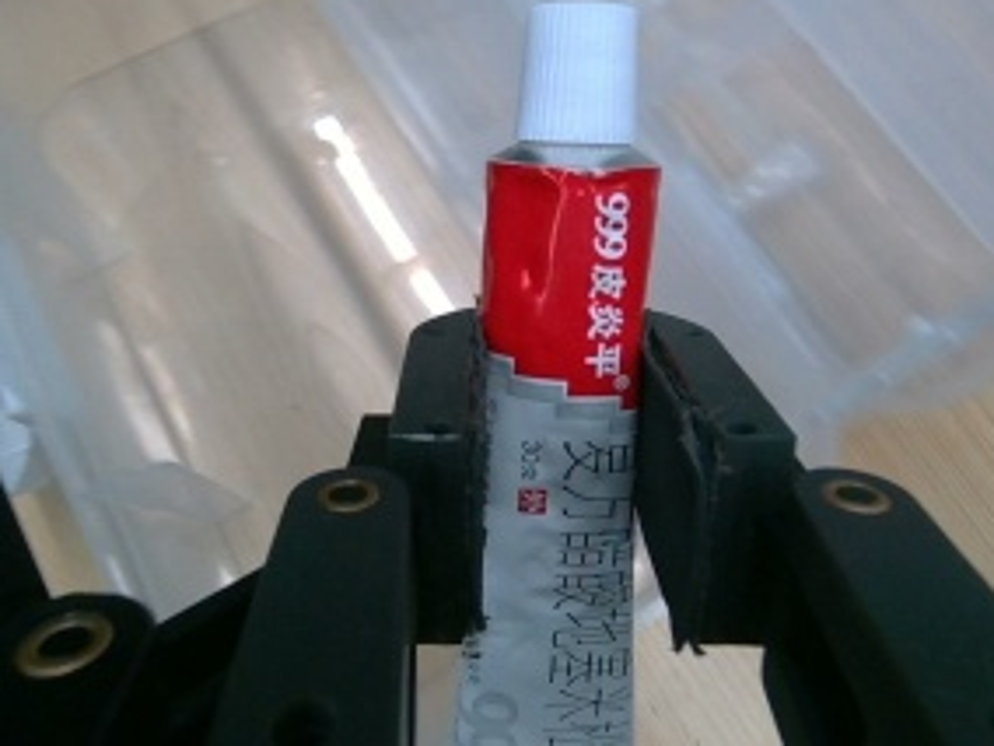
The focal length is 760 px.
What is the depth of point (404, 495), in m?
0.072
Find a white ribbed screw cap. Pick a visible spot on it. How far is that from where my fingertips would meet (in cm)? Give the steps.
Where the fingertips would meet: at (548, 383), depth: about 11.2 cm
White ribbed screw cap: at (579, 71), depth: about 9.3 cm
Ahead = object depth - fingertip depth = 9.3 - 11.2 = -1.9 cm
Right of the fingertips: about 0.2 cm
Down from the fingertips: about -4.0 cm
Distance = sqrt(ahead^2 + right^2 + down^2) = sqrt((-1.9)^2 + 0.2^2 + (-4.0)^2) = 4.4 cm
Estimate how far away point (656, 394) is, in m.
0.092
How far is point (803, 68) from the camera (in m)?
0.363
